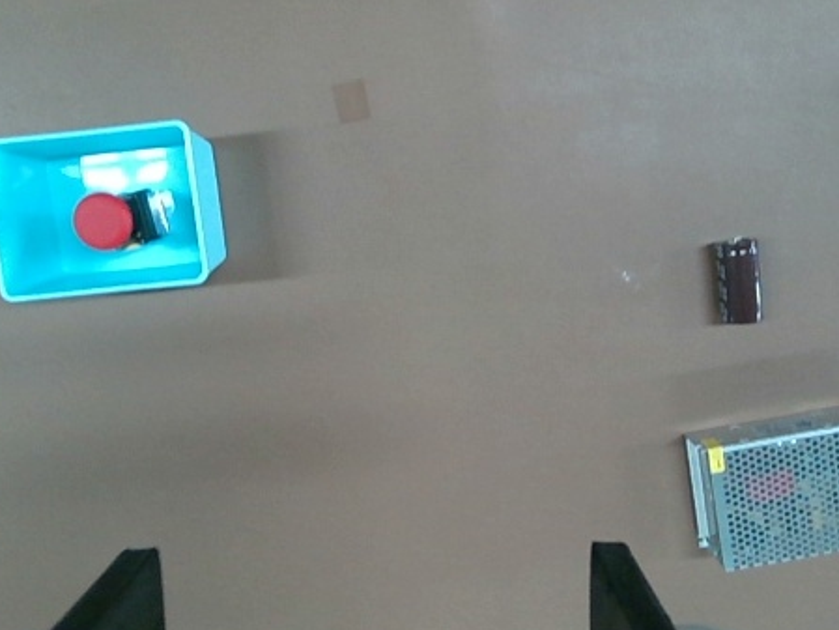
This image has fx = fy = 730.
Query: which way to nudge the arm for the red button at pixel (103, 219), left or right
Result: Left.
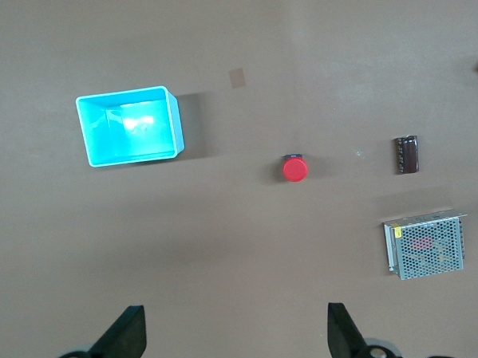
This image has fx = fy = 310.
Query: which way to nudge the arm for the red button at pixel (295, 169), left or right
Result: Right.
